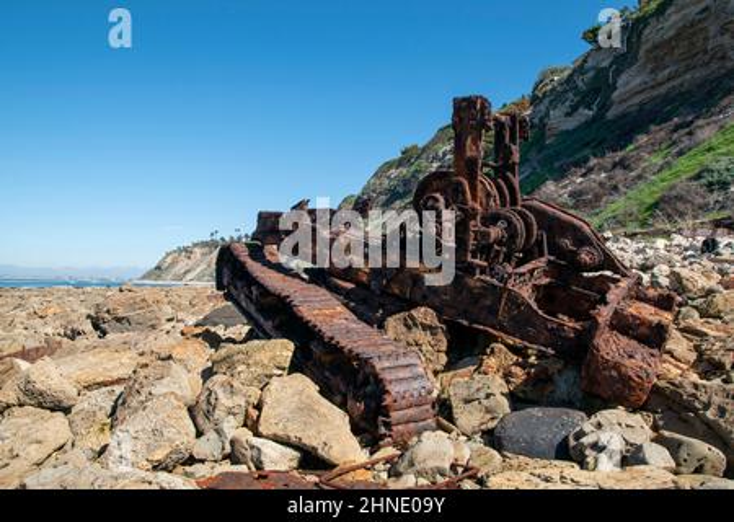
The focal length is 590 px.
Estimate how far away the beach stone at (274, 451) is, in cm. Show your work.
Edge pixels: (249, 450), (301, 459)
Physical size ≈ 29.6 cm
Size in the image = √((301 - 249)² + (459 - 450)²) = 53 px
Distance = focal length · physical size / size in the image = 590 · 29.6 / 53 = 329.5 cm
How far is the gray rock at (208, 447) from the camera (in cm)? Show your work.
Edge pixels: (192, 447), (225, 447)
Physical size ≈ 19.3 cm
Size in the image = 225 - 192 = 33 px
Distance = focal length · physical size / size in the image = 590 · 19.3 / 33 = 345.1 cm
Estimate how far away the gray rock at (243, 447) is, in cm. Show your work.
Edge pixels: (243, 427), (248, 470)
Physical size ≈ 24.8 cm
Size in the image = √((248 - 243)² + (470 - 427)²) = 43 px
Distance = focal length · physical size / size in the image = 590 · 24.8 / 43 = 340.3 cm
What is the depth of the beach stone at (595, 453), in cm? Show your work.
Edge pixels: (571, 450), (625, 450)
Physical size ≈ 28.8 cm
Size in the image = 625 - 571 = 54 px
Distance = focal length · physical size / size in the image = 590 · 28.8 / 54 = 314.7 cm
